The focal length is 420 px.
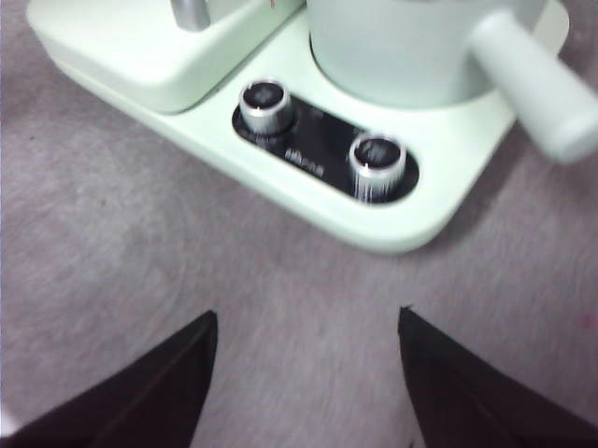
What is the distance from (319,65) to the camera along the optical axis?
0.993 ft

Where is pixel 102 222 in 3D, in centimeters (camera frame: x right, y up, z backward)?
(-15.6, 0.0, -32.4)

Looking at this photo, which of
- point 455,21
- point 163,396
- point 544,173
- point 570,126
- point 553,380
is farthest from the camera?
point 544,173

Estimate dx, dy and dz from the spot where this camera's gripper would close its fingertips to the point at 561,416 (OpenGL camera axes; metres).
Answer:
(0.041, -0.003, 0.053)

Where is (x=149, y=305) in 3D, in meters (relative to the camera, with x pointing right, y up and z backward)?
(-0.106, -0.056, -0.286)

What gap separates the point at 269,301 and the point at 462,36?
19.4 cm

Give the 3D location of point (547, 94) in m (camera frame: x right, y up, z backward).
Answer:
(0.110, 0.059, -0.194)

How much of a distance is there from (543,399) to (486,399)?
11 mm

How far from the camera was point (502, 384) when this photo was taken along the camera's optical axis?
8.0 cm

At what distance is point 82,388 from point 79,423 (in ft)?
0.757

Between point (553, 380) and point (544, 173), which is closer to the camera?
point (553, 380)

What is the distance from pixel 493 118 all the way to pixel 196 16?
0.201m

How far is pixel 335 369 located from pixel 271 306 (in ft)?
0.188

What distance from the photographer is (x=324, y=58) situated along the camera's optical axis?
286 millimetres

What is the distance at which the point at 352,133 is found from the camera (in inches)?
10.65

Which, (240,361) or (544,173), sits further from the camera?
(544,173)

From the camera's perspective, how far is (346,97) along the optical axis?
0.288 m

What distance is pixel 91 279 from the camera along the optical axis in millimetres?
301

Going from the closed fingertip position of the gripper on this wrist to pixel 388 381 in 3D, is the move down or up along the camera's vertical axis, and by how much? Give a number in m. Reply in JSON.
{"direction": "down", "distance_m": 0.064}

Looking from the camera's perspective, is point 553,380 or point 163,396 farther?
point 553,380

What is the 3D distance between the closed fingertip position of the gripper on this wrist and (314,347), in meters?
0.148

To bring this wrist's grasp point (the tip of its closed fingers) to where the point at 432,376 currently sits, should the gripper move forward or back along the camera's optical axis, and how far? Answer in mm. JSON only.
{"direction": "back", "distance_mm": 29}

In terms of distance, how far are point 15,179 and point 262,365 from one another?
26.5 cm

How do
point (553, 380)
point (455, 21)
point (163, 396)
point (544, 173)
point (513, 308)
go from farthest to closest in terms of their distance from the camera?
point (544, 173) → point (513, 308) → point (553, 380) → point (455, 21) → point (163, 396)

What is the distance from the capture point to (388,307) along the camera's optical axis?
0.270 meters

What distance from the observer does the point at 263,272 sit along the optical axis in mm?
291

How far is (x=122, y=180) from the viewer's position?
0.341m
